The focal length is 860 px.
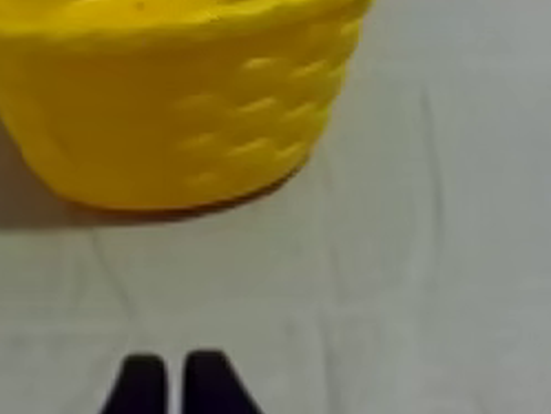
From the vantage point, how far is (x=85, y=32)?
0.993 feet

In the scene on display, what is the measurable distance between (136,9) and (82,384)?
27.3 centimetres

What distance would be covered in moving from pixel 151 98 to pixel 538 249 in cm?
19.4

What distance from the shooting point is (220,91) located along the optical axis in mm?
337

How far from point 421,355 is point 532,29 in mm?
280

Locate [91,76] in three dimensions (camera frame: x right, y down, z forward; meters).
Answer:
(-0.069, -0.049, 0.316)

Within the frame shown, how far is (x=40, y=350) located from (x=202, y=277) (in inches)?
3.06

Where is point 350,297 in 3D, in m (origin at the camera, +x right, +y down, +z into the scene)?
(0.033, 0.039, 0.368)

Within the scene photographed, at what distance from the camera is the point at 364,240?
0.394 m

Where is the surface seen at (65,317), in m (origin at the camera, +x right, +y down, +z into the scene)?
(-0.088, 0.047, 0.353)

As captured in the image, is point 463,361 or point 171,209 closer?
point 463,361

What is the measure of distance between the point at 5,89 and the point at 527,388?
245mm

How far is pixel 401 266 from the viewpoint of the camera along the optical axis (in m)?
0.383

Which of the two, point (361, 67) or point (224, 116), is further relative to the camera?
point (361, 67)

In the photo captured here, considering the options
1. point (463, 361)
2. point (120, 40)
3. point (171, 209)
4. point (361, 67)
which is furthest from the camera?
point (361, 67)

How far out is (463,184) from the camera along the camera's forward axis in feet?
1.394

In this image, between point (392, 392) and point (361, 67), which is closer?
point (392, 392)

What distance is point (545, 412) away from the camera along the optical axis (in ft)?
1.064

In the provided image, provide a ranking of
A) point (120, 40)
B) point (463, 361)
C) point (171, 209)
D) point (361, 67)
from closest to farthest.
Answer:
point (120, 40)
point (463, 361)
point (171, 209)
point (361, 67)

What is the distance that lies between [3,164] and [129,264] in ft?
0.323

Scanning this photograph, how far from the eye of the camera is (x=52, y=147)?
356 mm

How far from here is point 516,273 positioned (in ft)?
1.250

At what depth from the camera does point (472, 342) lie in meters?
0.351
